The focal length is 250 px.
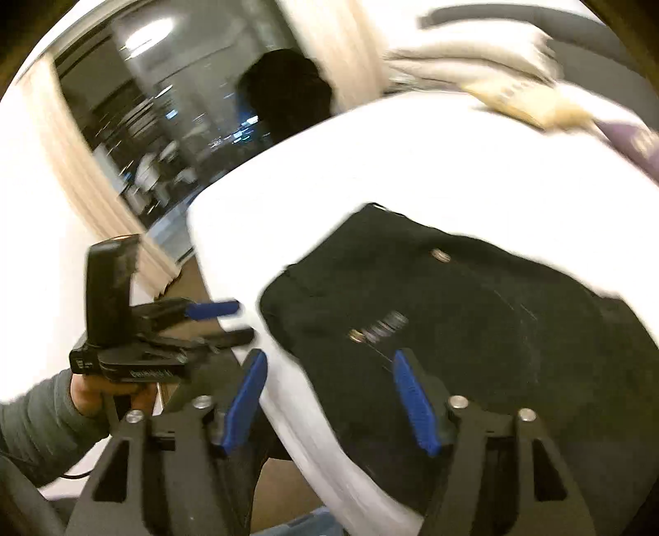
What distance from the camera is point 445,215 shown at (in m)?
0.329

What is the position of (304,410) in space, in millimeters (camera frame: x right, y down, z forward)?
(-24, 118, 221)

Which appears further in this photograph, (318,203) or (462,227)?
(318,203)

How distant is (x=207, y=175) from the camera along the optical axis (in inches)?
86.71

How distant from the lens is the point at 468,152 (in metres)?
0.433

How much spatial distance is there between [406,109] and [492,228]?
83.2cm

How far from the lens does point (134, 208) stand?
2107 millimetres

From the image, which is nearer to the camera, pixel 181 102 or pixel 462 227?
pixel 462 227

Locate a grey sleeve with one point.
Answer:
(37,417)

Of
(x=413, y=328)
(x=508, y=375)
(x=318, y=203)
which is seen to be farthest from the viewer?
(x=318, y=203)

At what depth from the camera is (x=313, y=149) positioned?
0.732 m

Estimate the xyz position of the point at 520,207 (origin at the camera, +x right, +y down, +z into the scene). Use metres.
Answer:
(0.284, -0.117, 0.288)

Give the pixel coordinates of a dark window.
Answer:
(156,115)

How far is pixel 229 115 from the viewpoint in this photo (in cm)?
189.5

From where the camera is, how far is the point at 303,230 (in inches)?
16.52

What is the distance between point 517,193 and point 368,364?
0.361 meters

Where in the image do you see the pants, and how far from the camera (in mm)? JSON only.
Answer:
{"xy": [453, 313], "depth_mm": 201}

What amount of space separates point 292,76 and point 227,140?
112.0 cm

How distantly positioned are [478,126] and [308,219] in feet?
1.853

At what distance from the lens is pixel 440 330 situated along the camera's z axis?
195 millimetres
